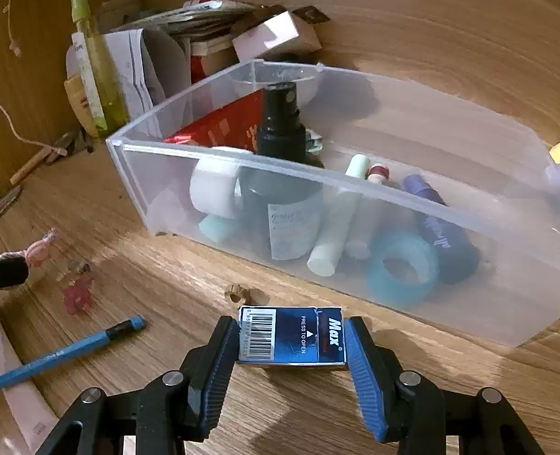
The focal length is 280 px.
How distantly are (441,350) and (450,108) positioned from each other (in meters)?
0.179

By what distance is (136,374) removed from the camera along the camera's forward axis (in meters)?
0.119

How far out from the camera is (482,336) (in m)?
0.119

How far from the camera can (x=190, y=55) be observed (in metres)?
0.257

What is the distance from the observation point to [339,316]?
12.0 centimetres

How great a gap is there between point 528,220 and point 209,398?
218 millimetres

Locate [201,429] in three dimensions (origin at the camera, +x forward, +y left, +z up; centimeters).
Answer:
(5.9, 2.1, -5.3)

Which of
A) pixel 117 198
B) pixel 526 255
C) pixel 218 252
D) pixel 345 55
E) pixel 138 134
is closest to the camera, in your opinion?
pixel 526 255

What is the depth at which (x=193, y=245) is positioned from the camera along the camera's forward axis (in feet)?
0.589

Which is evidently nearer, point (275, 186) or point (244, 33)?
point (275, 186)

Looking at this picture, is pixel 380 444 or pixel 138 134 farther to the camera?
pixel 138 134

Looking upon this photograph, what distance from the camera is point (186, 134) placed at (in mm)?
159

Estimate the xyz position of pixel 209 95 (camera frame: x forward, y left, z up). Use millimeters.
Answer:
(193, 53, 101)

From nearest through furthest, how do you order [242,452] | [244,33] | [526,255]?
[526,255] < [242,452] < [244,33]

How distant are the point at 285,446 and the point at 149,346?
0.086 metres

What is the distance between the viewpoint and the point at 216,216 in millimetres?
145

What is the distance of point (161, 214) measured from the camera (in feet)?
0.556

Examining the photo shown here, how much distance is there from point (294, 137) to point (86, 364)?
164 millimetres

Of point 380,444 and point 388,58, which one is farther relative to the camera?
point 388,58

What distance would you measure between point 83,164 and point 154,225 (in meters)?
0.200

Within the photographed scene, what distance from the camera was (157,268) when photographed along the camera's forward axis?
0.550ft

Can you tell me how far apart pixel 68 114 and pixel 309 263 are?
45.9cm

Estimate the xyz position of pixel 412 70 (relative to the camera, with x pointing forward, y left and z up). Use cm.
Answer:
(25.9, -14.6, 18.2)
